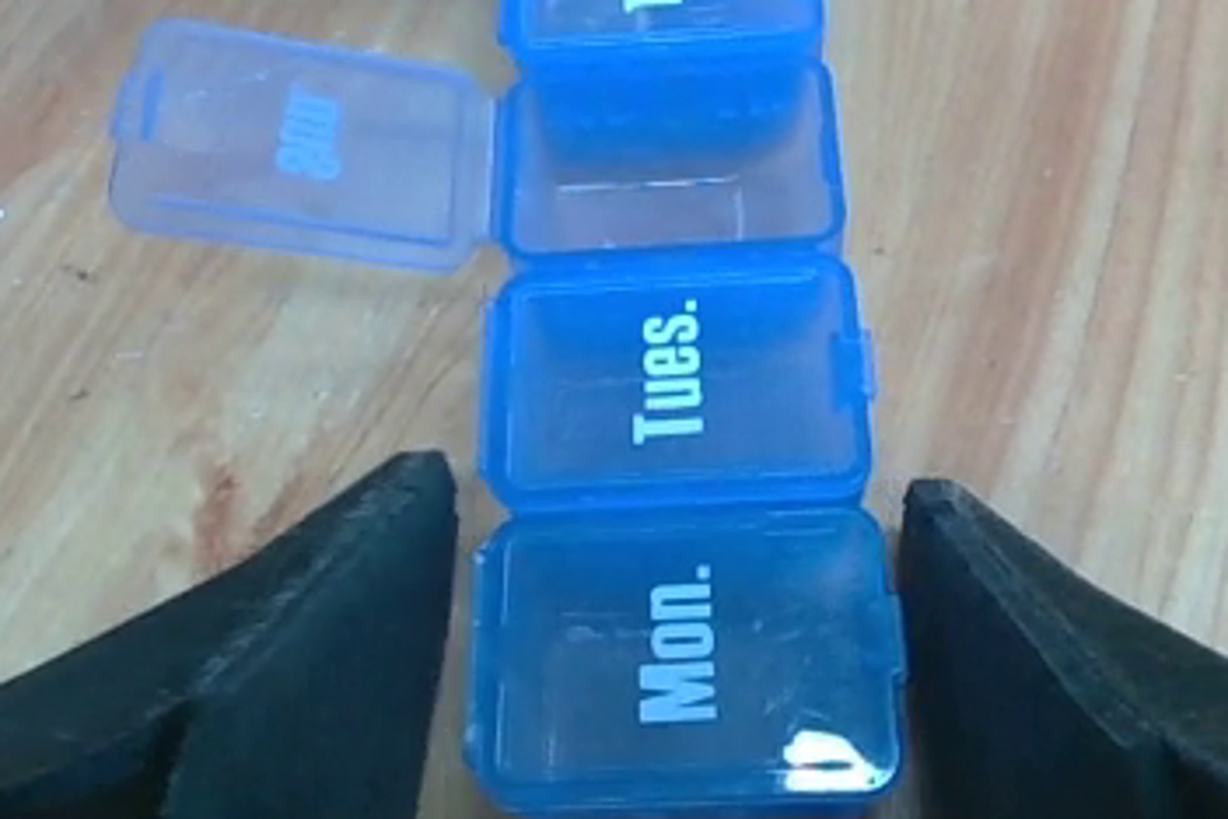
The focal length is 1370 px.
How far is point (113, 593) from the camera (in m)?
0.158
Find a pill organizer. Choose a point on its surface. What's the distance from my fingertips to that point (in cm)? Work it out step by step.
Where the fingertips would meet: pixel (654, 494), depth ≈ 14.9 cm
Pill organizer: pixel (676, 670), depth ≈ 12.4 cm
Ahead = object depth - fingertip depth = 12.4 - 14.9 = -2.5 cm
Right of the fingertips ≈ 0.2 cm
Down from the fingertips ≈ 1.3 cm
Straight-line distance = √(ahead² + right² + down²) = √((-2.5)² + 0.2² + 1.3²) = 2.8 cm
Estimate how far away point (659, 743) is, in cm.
12.1
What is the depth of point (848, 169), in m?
0.179
